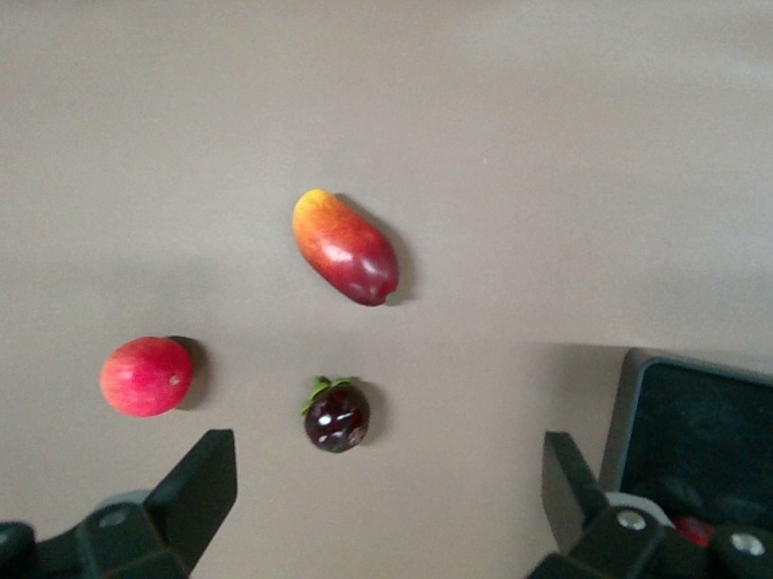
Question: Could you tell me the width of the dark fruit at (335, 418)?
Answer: around 6.0 centimeters

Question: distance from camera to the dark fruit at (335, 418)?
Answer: around 45.3 centimeters

